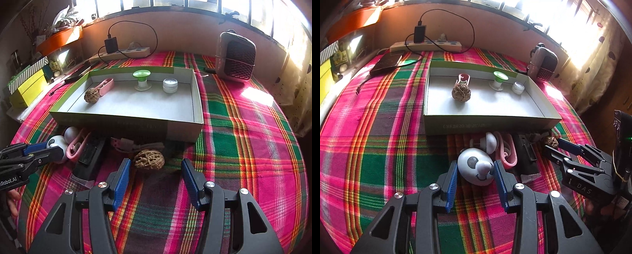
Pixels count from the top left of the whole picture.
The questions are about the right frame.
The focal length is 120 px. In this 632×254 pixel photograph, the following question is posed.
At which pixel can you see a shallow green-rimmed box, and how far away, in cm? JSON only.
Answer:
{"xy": [491, 122], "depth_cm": 14.5}

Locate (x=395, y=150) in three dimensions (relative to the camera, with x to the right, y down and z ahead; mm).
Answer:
(-95, 21, 117)

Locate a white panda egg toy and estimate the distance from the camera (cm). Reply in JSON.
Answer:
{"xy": [476, 169], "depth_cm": 11.0}

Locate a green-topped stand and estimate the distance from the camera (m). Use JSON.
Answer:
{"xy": [499, 79], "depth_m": 0.225}

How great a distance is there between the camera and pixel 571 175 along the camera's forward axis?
0.096 meters

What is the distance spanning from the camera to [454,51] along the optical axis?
342 millimetres

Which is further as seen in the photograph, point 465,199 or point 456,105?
point 456,105

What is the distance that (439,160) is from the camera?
127mm

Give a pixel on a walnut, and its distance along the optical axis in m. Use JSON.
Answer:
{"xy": [461, 93], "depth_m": 0.167}

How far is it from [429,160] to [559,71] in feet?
2.941

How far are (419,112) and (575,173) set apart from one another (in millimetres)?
216

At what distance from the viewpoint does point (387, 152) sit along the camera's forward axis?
11.2 centimetres

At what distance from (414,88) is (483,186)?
0.191 m

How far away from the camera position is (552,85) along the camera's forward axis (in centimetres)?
44.7

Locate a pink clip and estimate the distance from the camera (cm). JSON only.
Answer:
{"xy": [506, 152], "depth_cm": 13.7}

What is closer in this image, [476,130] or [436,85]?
[476,130]

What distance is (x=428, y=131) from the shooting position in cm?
13.2

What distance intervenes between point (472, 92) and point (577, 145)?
21.9cm

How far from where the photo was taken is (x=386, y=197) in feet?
0.276

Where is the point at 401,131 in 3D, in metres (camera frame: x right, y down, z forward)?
(-0.096, -0.001, 0.132)

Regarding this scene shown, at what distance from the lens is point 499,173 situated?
3.80 inches

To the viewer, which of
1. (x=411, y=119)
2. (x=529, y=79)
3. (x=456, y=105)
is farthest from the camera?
(x=529, y=79)

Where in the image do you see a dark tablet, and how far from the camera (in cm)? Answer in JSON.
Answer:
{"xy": [386, 62], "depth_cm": 19.9}
